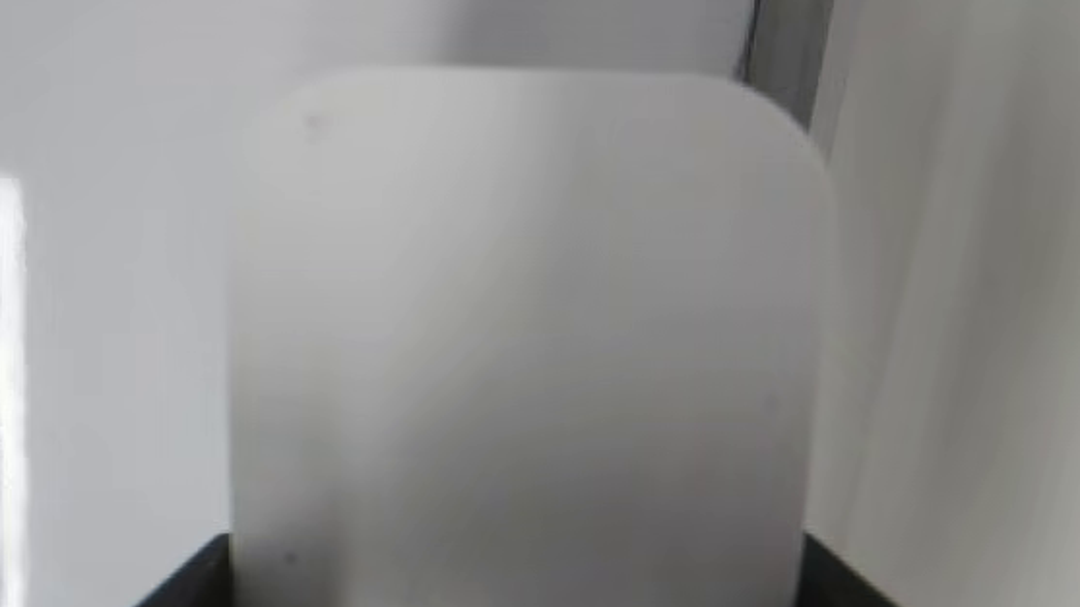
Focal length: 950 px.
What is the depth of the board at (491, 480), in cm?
10.0
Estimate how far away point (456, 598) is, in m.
0.10
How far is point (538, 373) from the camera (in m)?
0.10
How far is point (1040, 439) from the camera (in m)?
0.19
